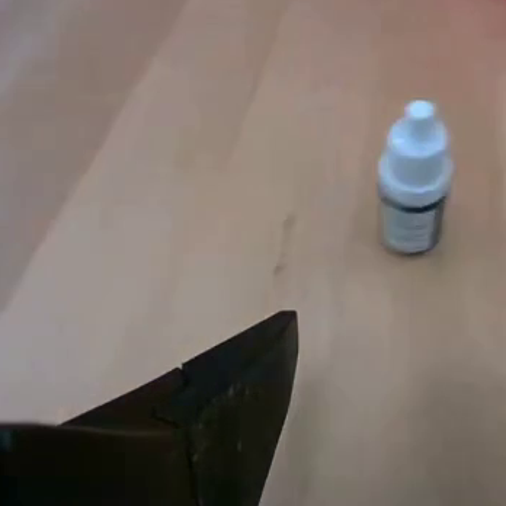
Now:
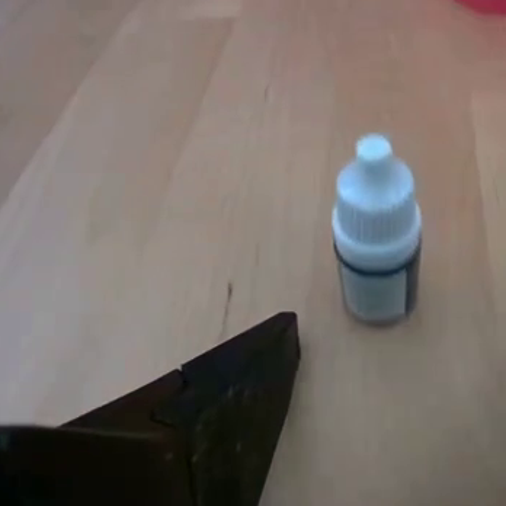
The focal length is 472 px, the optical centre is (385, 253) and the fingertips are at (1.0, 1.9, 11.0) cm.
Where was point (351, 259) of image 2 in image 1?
[392, 196]
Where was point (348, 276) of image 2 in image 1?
[387, 212]
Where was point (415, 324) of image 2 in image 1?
[438, 261]
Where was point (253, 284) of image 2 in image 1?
[307, 220]
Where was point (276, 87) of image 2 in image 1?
[332, 57]
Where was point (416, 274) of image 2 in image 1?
[442, 215]
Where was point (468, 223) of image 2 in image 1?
[489, 180]
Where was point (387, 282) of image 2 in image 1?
[419, 217]
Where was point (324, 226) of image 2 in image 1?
[369, 174]
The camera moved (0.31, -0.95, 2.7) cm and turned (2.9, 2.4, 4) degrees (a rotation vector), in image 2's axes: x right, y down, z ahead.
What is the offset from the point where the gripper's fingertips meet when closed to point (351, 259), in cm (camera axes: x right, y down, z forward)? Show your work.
Match in image 1: (392, 196)
Lens distortion: small
With the camera's turn undone = (392, 196) rotated by (-2.9, -2.4, -4) degrees = (369, 220)
Shift in y = 220 - 259 = -39 px
Pixels from centre = 220 - 253 = -33 px
Depth = (focal length * move down - pixels from centre * move ahead) / shift = (472 * (-0.95) - (-33) * 2.7) / (-39) = (-448.4 - (-89.1)) / (-39) = -359.3 / (-39) = 9.2 cm
Right of the camera = (x - centre x) * depth / focal length = (351 - 385) * 9.2 / 472 = -0.7 cm
Down from the camera = (y - centre y) * depth / focal length = (259 - 253) * 9.2 / 472 = 0.1 cm
Offset = (right, down, depth) - fingertips = (-0.7, 0.1, 9.2) - (1.0, 1.9, 11.0) = (-1.7, -1.8, -1.8) cm
If I closed now, would that point be between the fingertips? no
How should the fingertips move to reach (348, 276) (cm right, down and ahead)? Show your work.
Match in image 1: (387, 212)
Lens distortion: small
With the camera's turn undone = (387, 212) rotated by (-2.9, -2.4, -4) degrees = (365, 237)
Shift in y = 237 - 276 = -39 px
Pixels from centre = 237 - 253 = -16 px
Depth = (focal length * move down - pixels from centre * move ahead) / shift = (472 * (-0.95) - (-16) * 2.7) / (-39) = (-448.4 - (-43.2)) / (-39) = -405.2 / (-39) = 10.4 cm
Right of the camera = (x - centre x) * depth / focal length = (348 - 385) * 10.4 / 472 = -0.8 cm
Down from the camera = (y - centre y) * depth / focal length = (276 - 253) * 10.4 / 472 = 0.5 cm
Offset = (right, down, depth) - fingertips = (-0.8, 0.5, 10.4) - (1.0, 1.9, 11.0) = (-1.8, -1.4, -0.6) cm
If I closed now, would that point be between the fingertips? maybe
